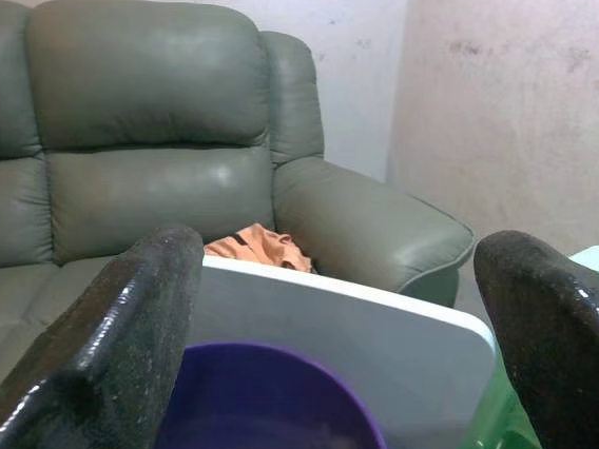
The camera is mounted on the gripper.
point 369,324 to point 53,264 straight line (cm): 80
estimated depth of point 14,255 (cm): 93
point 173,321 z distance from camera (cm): 8
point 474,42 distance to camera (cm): 113
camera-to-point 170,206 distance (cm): 100
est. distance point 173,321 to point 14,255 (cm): 104
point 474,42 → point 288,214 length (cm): 68
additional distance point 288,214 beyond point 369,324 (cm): 55
